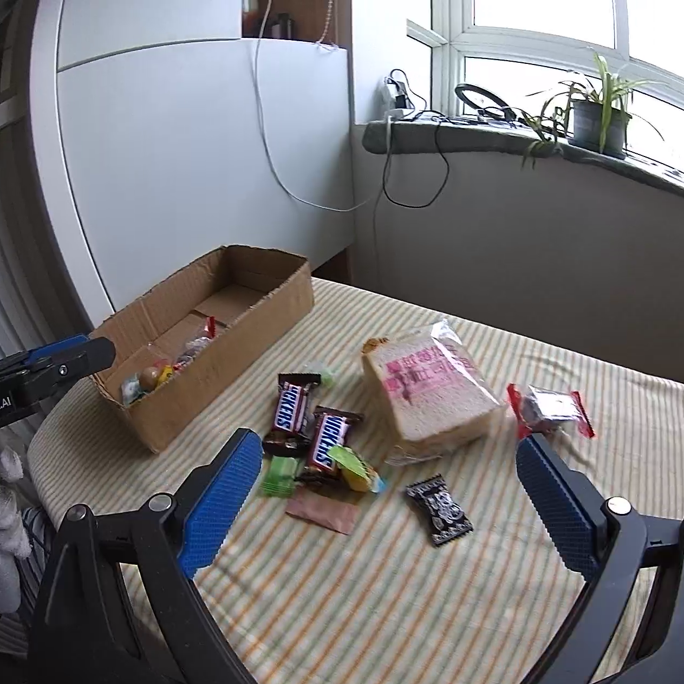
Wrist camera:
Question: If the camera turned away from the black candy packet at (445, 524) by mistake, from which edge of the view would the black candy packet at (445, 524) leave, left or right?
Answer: right

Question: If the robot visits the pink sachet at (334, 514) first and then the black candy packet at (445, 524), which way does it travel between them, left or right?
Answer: right

